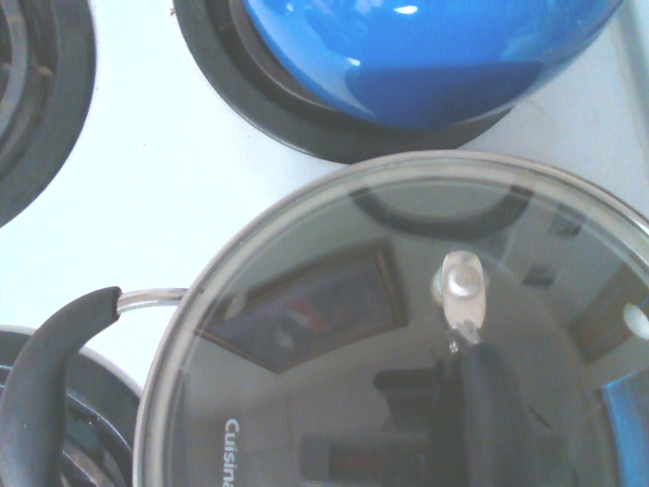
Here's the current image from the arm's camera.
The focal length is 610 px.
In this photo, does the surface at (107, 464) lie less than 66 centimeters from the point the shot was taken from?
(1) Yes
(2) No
(1)
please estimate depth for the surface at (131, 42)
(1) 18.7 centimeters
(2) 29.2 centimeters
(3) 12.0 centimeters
(2)
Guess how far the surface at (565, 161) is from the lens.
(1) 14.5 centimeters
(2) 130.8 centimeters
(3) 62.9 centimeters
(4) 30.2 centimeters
(4)
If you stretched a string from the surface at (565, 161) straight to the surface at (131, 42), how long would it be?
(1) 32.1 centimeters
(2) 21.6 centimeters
(2)
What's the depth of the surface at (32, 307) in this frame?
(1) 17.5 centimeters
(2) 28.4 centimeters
(2)
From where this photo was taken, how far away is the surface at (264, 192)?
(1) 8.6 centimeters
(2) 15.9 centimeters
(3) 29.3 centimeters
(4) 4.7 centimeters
(3)
